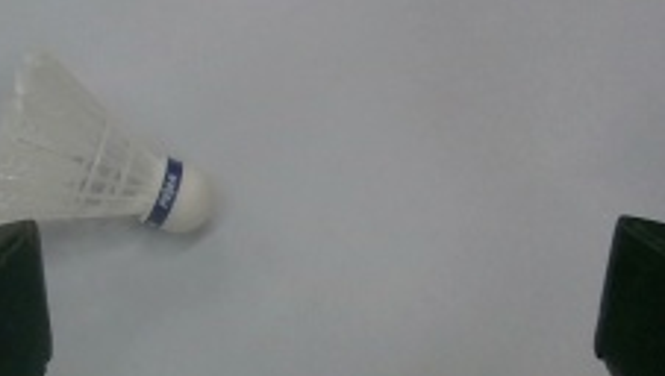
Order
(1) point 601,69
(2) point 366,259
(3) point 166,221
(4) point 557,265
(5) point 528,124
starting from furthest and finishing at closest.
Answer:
(1) point 601,69 > (5) point 528,124 > (4) point 557,265 > (2) point 366,259 > (3) point 166,221

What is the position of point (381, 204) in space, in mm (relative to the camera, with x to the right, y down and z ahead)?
(19, 7, 272)

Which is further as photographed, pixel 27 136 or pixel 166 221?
pixel 166 221

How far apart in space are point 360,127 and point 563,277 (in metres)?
0.11

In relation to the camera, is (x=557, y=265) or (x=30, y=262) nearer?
(x=30, y=262)

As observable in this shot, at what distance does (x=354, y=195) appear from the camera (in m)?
0.27

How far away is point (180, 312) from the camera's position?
22.4 centimetres

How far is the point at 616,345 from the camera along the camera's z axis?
0.10 metres

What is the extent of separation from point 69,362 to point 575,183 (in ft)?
0.77

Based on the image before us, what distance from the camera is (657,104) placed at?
35.3cm

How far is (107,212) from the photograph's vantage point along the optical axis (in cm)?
21.1

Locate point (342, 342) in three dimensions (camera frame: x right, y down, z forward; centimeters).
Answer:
(0.3, 5.8, 24.0)

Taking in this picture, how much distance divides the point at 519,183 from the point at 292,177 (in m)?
0.11

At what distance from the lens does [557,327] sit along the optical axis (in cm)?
27.3

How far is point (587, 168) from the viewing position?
12.50 inches

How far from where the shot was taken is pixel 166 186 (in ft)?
0.71

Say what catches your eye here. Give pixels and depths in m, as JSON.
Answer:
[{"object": "white shuttlecock", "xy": [92, 168], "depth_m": 0.199}]

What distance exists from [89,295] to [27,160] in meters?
0.06
